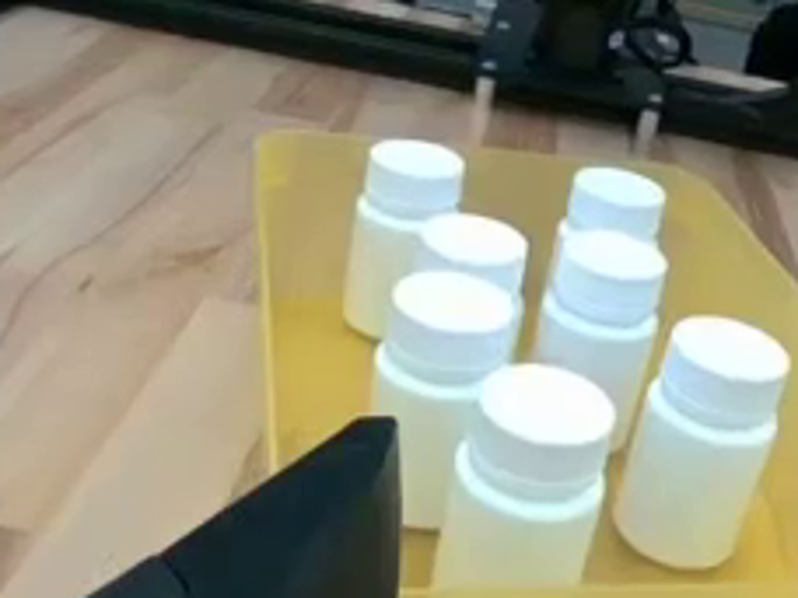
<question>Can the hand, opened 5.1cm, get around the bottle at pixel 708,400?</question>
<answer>yes</answer>
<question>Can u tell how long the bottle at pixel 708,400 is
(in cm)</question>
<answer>7.6cm</answer>
